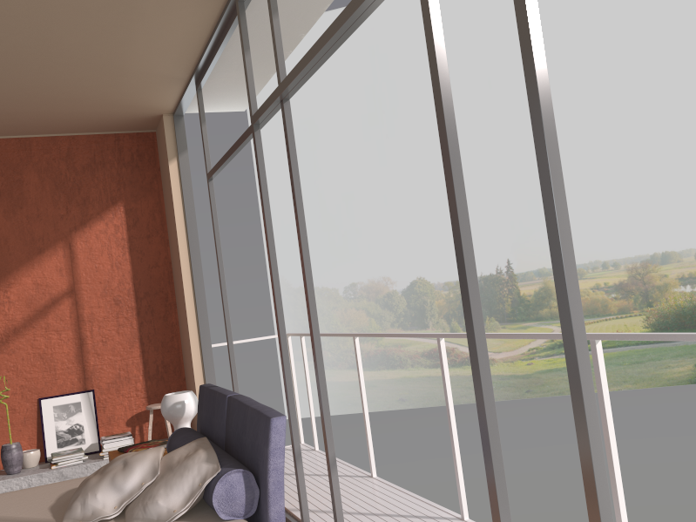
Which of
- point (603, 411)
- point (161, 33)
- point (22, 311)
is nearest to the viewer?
point (603, 411)

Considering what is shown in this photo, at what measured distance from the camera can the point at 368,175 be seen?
24064 mm

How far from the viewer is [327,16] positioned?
2449cm

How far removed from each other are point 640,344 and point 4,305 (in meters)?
18.4

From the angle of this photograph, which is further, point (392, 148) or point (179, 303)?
point (392, 148)

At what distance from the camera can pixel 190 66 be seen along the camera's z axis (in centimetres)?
567

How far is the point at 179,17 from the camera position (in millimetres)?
4720

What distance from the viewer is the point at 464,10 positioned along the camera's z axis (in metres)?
23.0

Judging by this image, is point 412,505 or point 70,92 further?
point 70,92

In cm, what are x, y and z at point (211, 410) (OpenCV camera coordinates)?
(-71, 78, 407)

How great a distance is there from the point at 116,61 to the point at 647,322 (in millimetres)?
19061

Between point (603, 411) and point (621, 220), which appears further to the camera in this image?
point (621, 220)

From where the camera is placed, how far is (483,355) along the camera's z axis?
7.32ft

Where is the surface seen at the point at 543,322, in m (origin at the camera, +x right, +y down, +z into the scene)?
(5.70, 1.80, 22.27)

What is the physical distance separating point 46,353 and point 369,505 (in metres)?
3.65

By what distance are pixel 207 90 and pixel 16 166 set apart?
2007 millimetres

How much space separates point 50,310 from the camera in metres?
6.99

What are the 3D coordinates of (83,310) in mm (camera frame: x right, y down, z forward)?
(-2387, 447, 7083)

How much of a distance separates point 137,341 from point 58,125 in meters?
2.04

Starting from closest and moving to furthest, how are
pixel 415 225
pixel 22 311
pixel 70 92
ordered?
pixel 70 92
pixel 22 311
pixel 415 225

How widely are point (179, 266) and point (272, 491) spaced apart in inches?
167

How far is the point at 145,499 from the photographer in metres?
3.12

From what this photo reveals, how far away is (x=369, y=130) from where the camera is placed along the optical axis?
24.0 m
